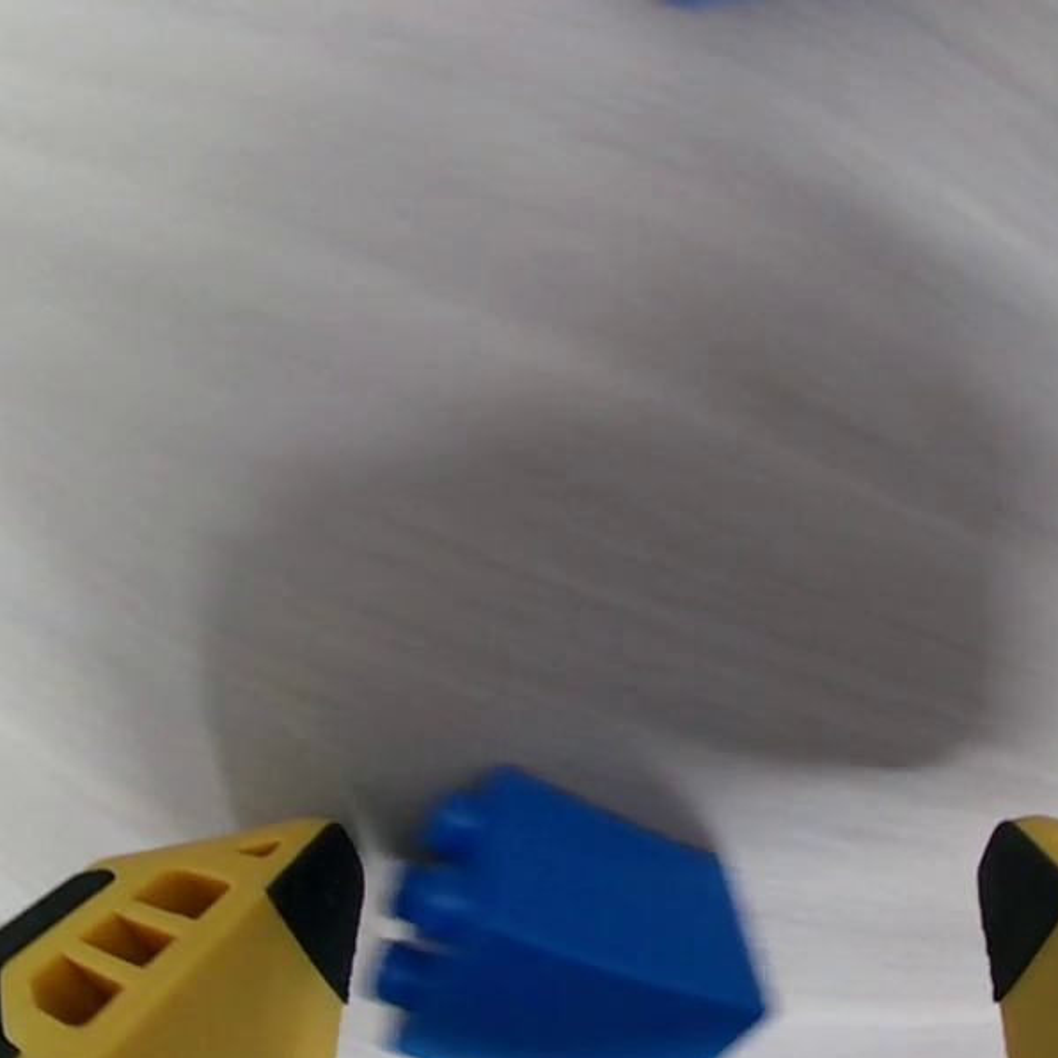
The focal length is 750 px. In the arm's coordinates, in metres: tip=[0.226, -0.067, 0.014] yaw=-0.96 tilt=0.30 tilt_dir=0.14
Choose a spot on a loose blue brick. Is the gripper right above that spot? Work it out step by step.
Loose blue brick: at (572, 941)
Spot straight below the gripper: (661, 892)
Gap right in the image ~ -0.012 m
Gap up in the image ~ 0.009 m, ignoring height (the point only appears below the landing spot because of the viewpoint)
Image right, in the arm's axes = (cos(yaw), sin(yaw)) = (cos(-0.96), sin(-0.96)) = (0.574, -0.819)
Image up, in the arm's axes = (-sin(yaw), cos(yaw)) = (0.819, 0.574)
Move = gap right * image right + gap up * image up = -0.012 * (0.574, -0.819) + 0.009 * (0.819, 0.574) = (0.000, 0.015) m
Target = tip + move = (0.226, -0.067) + (0.000, 0.015) = (0.226, -0.052) m
Length of the move = sqrt(0.000**2 + 0.015**2) = 0.015 m
Lined up (within 0.02 m)? 0.015 < 0.02, so yes
